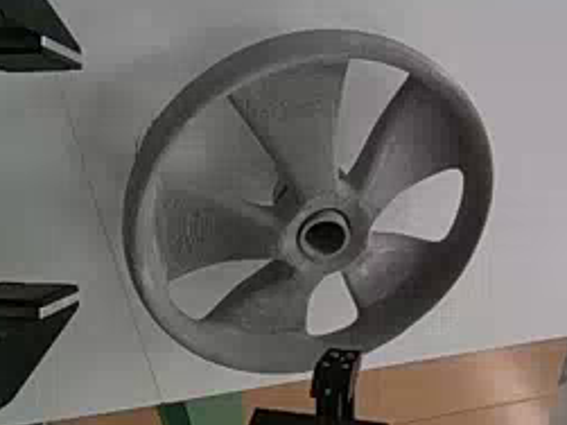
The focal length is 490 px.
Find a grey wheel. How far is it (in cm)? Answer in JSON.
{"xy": [312, 249], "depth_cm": 36.4}
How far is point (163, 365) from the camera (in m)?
0.56
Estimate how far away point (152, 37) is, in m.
0.39
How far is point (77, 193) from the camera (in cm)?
44.9
